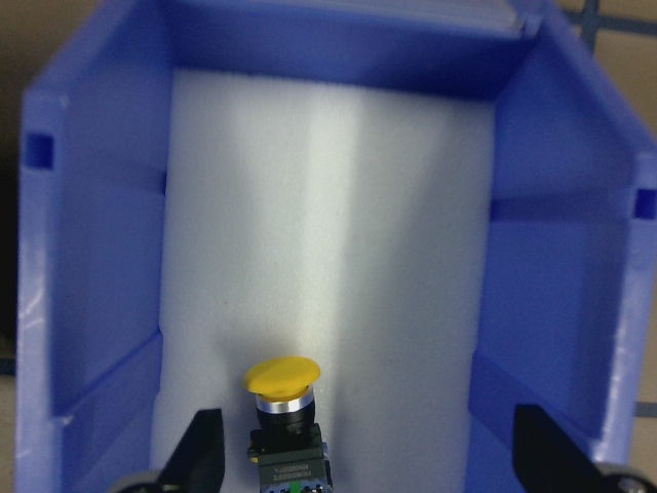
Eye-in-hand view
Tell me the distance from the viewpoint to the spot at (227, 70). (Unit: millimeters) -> Roughly 262mm
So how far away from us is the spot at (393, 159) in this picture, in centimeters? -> Roughly 27.2cm
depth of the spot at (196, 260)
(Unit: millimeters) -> Roughly 269mm
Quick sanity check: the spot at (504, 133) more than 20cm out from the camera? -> Yes
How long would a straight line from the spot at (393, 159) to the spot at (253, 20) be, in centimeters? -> Roughly 10.4cm
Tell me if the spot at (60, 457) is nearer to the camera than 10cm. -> No
